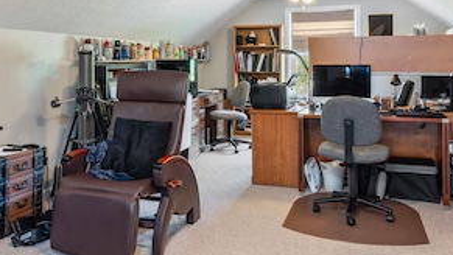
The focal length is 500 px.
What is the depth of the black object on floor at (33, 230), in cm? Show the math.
Edges: (10, 237), (50, 226)
True span: about 30.0 cm
Span in the image = sqrt((50 - 10)^2 + (237 - 226)^2) = 41 px
Depth = focal length * true span / span in the image = 500 * 30.0 / 41 = 365.9 cm
